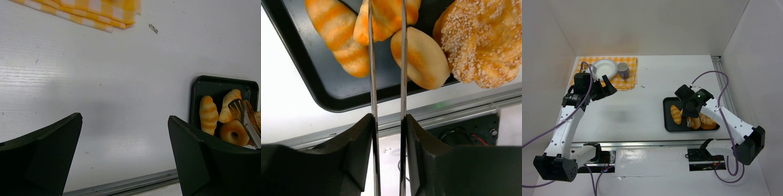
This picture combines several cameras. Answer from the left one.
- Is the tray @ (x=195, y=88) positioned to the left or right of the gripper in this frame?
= right
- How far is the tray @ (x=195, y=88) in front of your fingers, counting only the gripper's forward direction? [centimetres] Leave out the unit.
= 24.9
